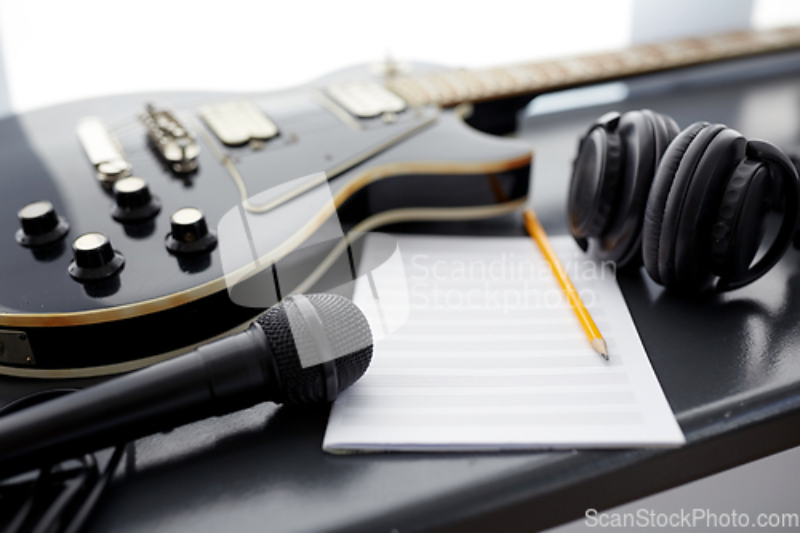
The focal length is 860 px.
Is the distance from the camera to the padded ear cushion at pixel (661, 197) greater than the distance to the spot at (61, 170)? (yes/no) no
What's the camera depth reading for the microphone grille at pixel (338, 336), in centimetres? roughly 48.5 cm
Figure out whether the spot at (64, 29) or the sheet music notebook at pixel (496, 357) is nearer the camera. the sheet music notebook at pixel (496, 357)
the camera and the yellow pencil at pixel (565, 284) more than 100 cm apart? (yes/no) no
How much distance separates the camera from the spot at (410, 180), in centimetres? roughly 68.9 cm
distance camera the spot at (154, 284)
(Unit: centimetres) roughly 53.8 cm
